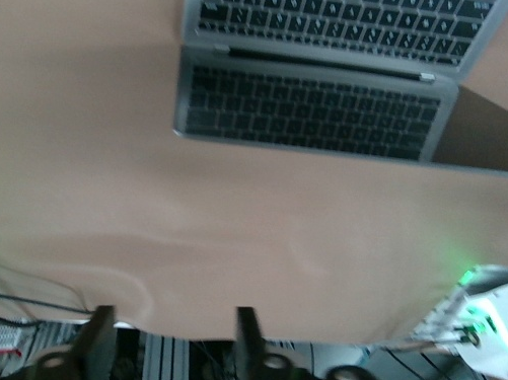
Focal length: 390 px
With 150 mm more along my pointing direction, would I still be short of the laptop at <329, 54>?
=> Yes
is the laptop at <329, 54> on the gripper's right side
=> Yes
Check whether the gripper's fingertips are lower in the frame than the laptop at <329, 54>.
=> Yes
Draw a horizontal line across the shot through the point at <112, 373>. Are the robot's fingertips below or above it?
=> Above
